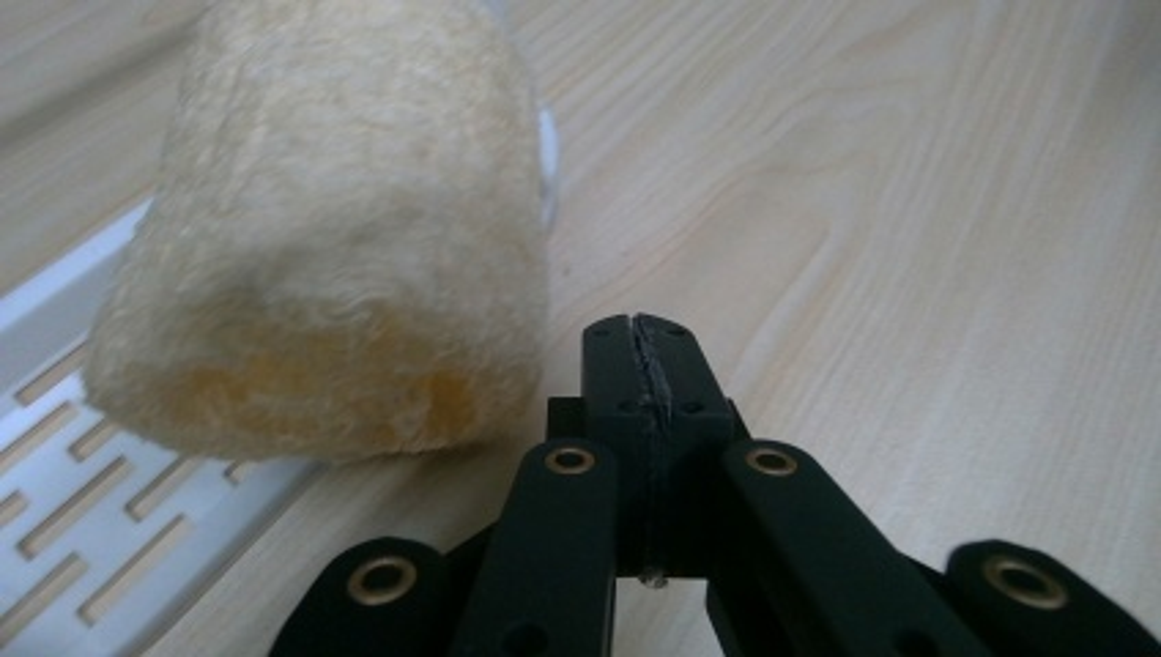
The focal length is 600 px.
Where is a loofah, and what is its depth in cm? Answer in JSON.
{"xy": [321, 324], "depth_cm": 8.3}
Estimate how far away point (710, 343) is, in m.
0.142
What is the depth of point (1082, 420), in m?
0.141
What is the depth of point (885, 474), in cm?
13.2
